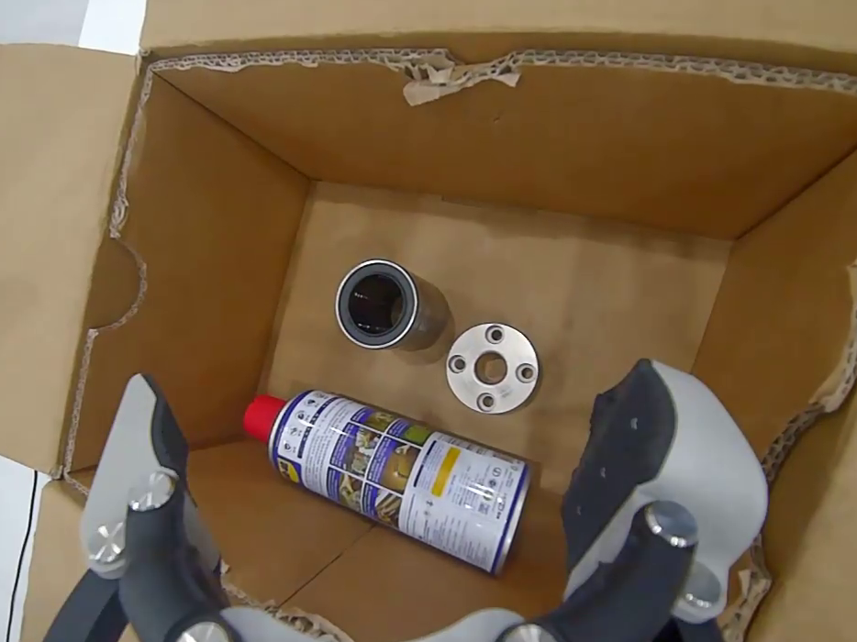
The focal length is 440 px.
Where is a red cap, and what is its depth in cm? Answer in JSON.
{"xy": [261, 414], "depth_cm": 30.5}
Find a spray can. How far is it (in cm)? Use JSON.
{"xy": [453, 494], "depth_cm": 23.7}
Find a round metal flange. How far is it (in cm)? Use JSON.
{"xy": [495, 370], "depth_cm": 28.1}
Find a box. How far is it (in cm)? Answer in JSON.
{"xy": [662, 125], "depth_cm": 14.9}
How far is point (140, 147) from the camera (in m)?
0.221
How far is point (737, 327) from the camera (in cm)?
19.3
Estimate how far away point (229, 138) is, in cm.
26.7
